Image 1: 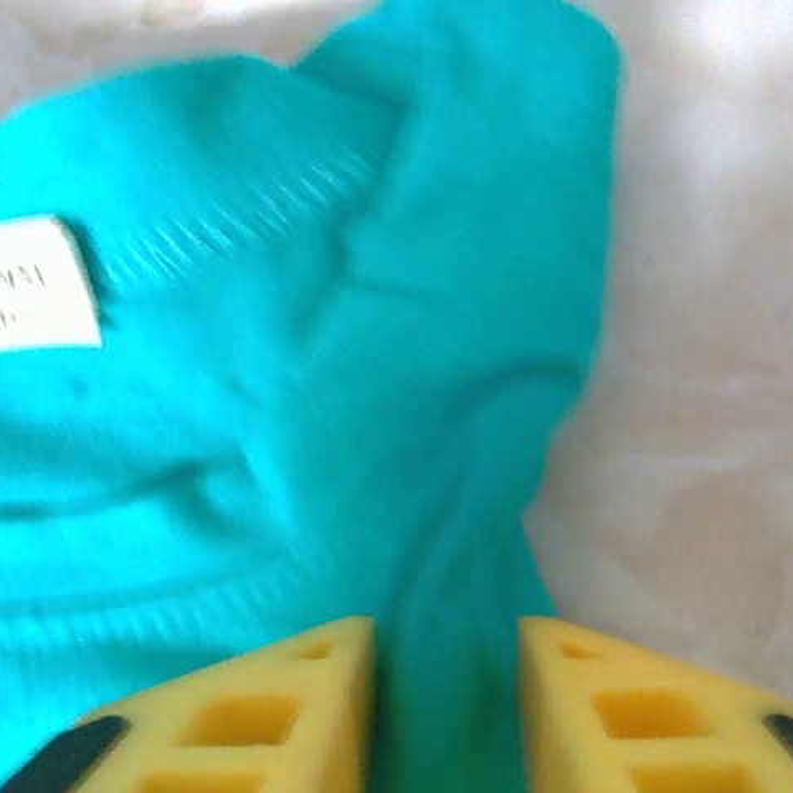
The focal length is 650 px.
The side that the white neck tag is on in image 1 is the left.
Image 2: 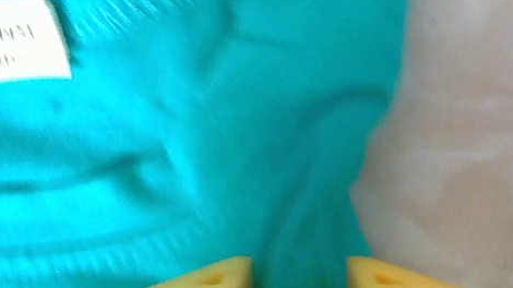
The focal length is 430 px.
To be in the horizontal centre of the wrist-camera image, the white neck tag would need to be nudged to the right.
